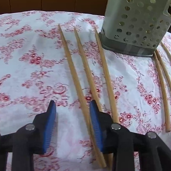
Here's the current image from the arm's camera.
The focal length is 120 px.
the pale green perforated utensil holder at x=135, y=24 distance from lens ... 7.0 in.
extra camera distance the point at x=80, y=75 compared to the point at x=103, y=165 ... 2.5 in.
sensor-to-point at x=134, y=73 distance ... 8.0 in.
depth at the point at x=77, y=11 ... 48.1 in.
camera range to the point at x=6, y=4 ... 37.2 in.
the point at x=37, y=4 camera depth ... 41.2 in.
